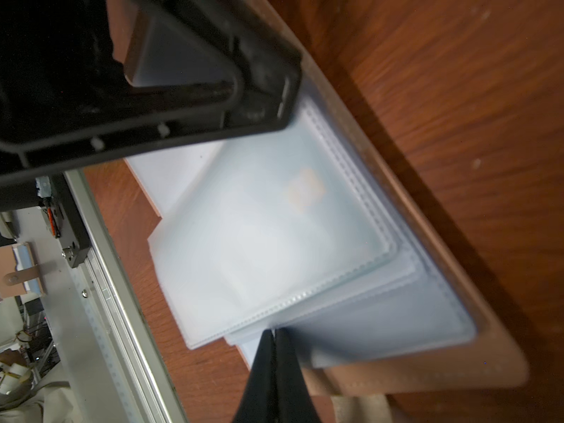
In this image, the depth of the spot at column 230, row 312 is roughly 11 centimeters.
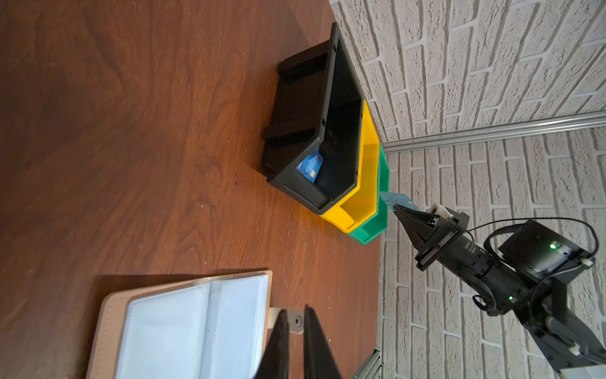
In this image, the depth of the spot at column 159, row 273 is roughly 16 centimeters.
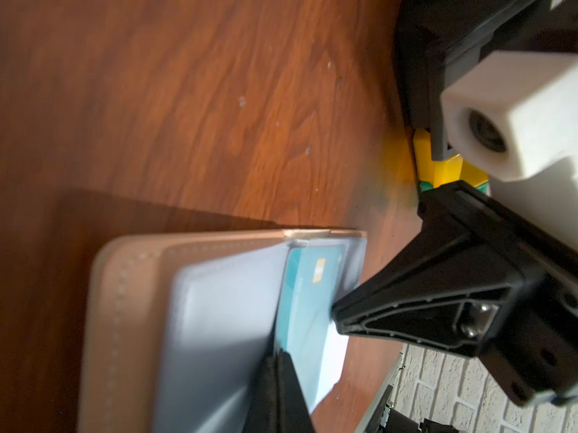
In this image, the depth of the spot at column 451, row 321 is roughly 13 centimeters.
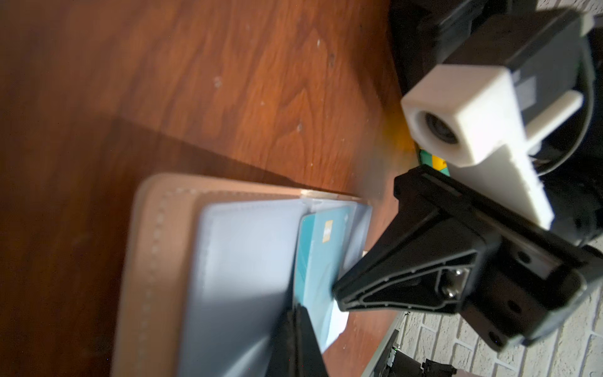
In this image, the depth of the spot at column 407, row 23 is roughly 13 centimeters.
